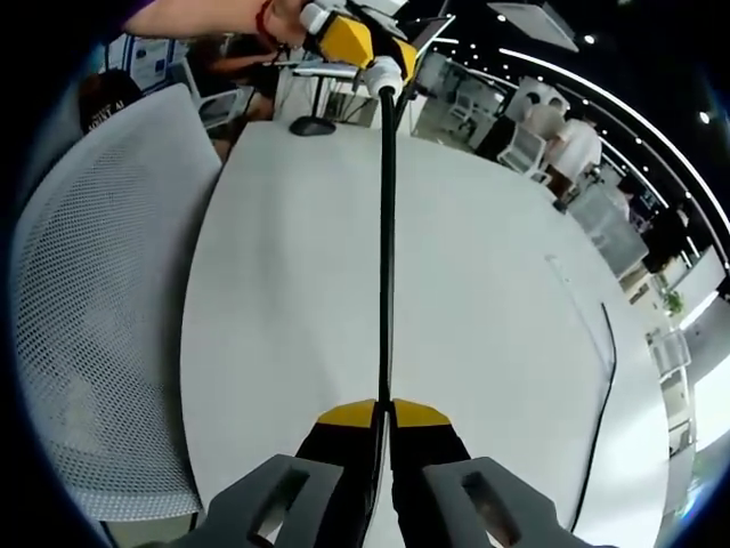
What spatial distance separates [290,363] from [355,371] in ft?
0.164

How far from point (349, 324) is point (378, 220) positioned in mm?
148

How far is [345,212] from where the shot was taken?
28.6 centimetres

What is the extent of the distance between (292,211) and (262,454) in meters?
0.246

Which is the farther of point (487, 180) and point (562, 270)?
point (487, 180)

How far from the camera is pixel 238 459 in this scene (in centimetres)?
11.1

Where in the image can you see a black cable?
[388, 241]

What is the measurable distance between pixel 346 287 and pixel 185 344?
6.03 inches

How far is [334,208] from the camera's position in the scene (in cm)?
28.6

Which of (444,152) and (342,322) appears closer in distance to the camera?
(342,322)

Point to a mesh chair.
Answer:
[91,297]

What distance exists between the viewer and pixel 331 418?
0.280 feet

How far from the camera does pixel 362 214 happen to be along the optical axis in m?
0.295

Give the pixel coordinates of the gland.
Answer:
(381, 78)

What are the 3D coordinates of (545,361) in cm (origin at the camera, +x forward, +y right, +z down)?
(23.8, 21.3, 9.7)

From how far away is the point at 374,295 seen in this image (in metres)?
0.226

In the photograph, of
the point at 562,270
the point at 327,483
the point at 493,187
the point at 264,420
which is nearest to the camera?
the point at 327,483

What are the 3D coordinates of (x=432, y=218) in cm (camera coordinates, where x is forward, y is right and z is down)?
(33.6, 8.2, -9.5)

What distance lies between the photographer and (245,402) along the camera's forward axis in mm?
138

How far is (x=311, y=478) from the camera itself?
4.8 centimetres
